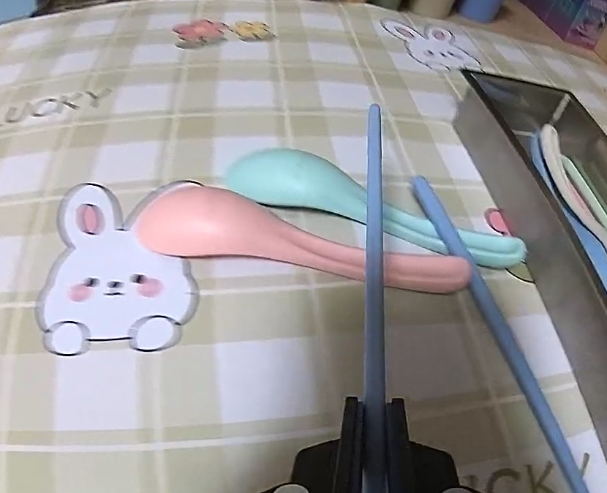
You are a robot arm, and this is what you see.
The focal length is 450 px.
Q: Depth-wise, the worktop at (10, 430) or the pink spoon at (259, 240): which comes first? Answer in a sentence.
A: The worktop is closest.
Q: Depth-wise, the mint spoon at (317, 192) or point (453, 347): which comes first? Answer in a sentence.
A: Point (453, 347) is closest.
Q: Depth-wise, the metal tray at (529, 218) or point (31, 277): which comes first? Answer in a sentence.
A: Point (31, 277) is closest.
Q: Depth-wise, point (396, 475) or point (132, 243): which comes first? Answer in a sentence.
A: Point (396, 475) is closest.
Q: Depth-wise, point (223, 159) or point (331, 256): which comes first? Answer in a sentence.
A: Point (331, 256) is closest.
